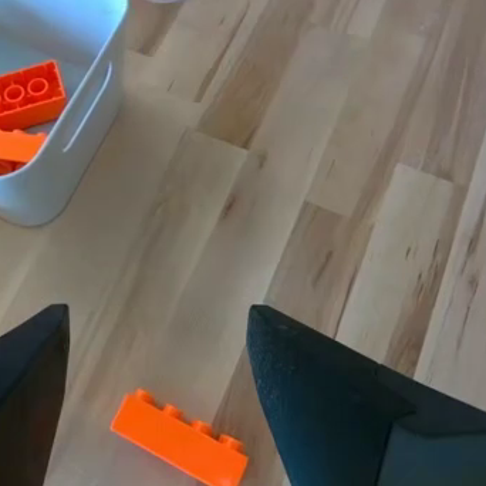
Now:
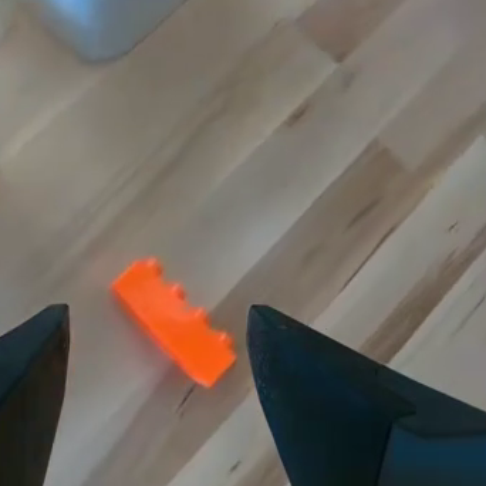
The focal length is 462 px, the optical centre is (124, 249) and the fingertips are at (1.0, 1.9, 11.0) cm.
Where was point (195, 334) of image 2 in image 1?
[202, 449]
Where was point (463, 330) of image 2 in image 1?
[463, 345]
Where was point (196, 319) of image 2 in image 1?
[199, 433]
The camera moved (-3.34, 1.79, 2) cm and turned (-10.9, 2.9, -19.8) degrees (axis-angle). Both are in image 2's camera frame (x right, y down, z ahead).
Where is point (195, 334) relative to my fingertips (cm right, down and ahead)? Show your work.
Match in image 1: (202, 449)
Lens distortion: small
Without the rotation = (202, 449) rotated by (10.9, -2.9, 19.8) degrees = (121, 362)
Disparity in x = 121 - 195 = -74 px
Pixels from centre = 121 - 124 = -3 px
Depth = (focal length · move right - pixels from centre · move ahead) / disparity = (462 · (-3.34) - (-3) · 2) / (-74) = (-1543.08 - (-6)) / (-74) = -1537.08 / (-74) = 20.8 cm
Right of the camera = (x - centre x) · depth / focal length = (195 - 124) · 20.8 / 462 = 3.2 cm
Down from the camera = (y - centre y) · depth / focal length = (334 - 249) · 20.8 / 462 = 3.8 cm
Offset = (right, down, depth) - fingertips = (3.2, 3.8, 20.8) - (1.0, 1.9, 11.0) = (2.2, 1.9, 9.8) cm
Would the fingertips close on that exact spot? no
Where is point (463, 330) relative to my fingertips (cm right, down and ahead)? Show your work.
Match in image 1: (463, 345)
Lens distortion: small
Without the rotation = (463, 345) rotated by (10.9, -2.9, 19.8) degrees = (382, 352)
Disparity in x = 382 - 463 = -81 px
Pixels from centre = 382 - 124 = 258 px
Depth = (focal length · move right - pixels from centre · move ahead) / disparity = (462 · (-3.34) - 258 · 2) / (-81) = (-1543.08 - 516) / (-81) = -2059.08 / (-81) = 25.4 cm
Right of the camera ≈ 19.0 cm
Down from the camera ≈ 4.5 cm
Offset = (right, down, depth) - fingertips = (19.0, 4.5, 25.4) - (1.0, 1.9, 11.0) = (18.0, 2.6, 14.4) cm
Would the fingertips close on that exact spot? no
